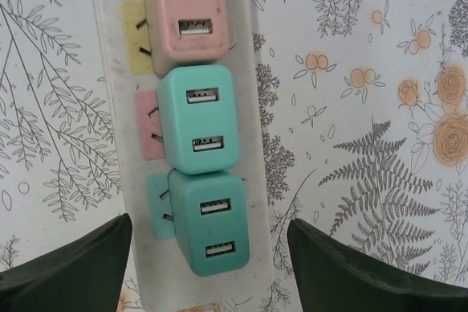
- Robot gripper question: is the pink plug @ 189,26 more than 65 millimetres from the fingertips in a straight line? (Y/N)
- Y
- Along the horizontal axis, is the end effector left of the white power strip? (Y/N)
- N
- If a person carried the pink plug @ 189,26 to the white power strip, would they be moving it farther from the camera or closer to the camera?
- Farther
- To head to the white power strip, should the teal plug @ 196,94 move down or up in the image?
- Down
